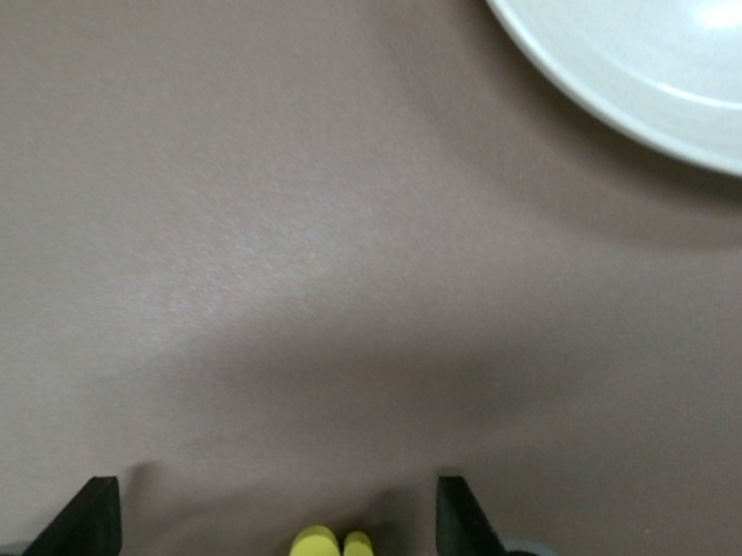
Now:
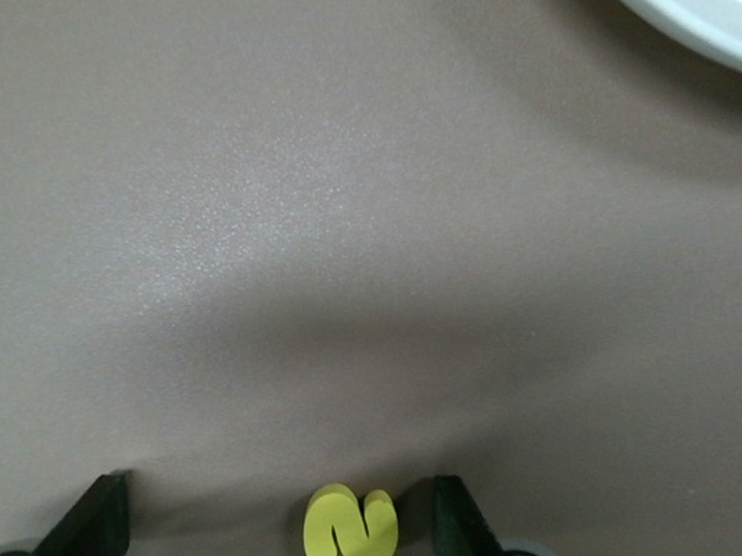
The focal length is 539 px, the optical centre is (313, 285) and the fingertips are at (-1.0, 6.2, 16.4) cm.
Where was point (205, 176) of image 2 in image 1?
[200, 242]
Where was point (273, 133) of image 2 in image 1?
[262, 204]
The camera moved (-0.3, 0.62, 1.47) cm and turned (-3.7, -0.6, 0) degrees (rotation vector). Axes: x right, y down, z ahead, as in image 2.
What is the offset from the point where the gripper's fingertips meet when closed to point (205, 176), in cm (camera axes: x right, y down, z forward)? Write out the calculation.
Match in image 1: (200, 242)
Lens distortion: small
Without the rotation = (200, 242) rotated by (3.7, 0.6, 0) degrees = (205, 207)
Parallax in y = 207 - 176 = 31 px
Pixels from centre = 207 - 285 = -78 px
Depth = (focal length * move down - pixels from centre * move ahead) / parallax = (539 * 0.62 - (-78) * 1.47) / 31 = (334.18 - (-114.66)) / 31 = 448.84 / 31 = 14.5 cm
Right of the camera = (x - centre x) * depth / focal length = (205 - 313) * 14.5 / 539 = -2.9 cm
Down from the camera = (y - centre y) * depth / focal length = (176 - 285) * 14.5 / 539 = -2.9 cm
Offset = (right, down, depth) - fingertips = (-2.9, -2.9, 14.5) - (-1.0, 6.2, 16.4) = (-1.9, -9.1, -1.9) cm
Would the fingertips close on that exact spot? no
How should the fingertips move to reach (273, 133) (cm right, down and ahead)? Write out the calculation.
Match in image 1: (262, 204)
Lens distortion: small
Without the rotation = (262, 204) rotated by (3.7, 0.6, 0) degrees = (267, 168)
Parallax in y = 168 - 133 = 35 px
Pixels from centre = 168 - 285 = -117 px
Depth = (focal length * move down - pixels from centre * move ahead) / parallax = (539 * 0.62 - (-117) * 1.47) / 35 = (334.18 - (-171.99)) / 35 = 506.17 / 35 = 14.5 cm
Right of the camera = (x - centre x) * depth / focal length = (273 - 313) * 14.5 / 539 = -1.1 cm
Down from the camera = (y - centre y) * depth / focal length = (133 - 285) * 14.5 / 539 = -4.1 cm
Offset = (right, down, depth) - fingertips = (-1.1, -4.1, 14.5) - (-1.0, 6.2, 16.4) = (-0.1, -10.3, -1.9) cm
Would the fingertips close on that exact spot? no
